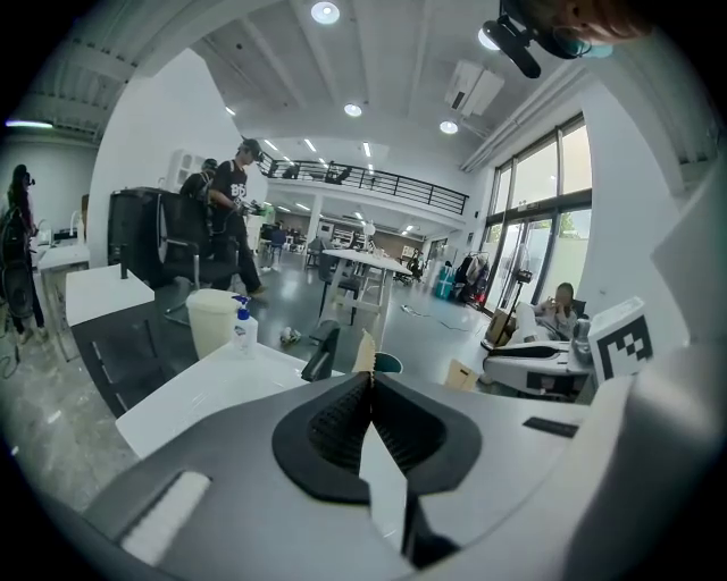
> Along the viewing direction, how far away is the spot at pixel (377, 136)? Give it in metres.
4.70 m
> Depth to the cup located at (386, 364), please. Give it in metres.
0.36 m
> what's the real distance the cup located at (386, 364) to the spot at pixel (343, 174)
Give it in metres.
6.71 m
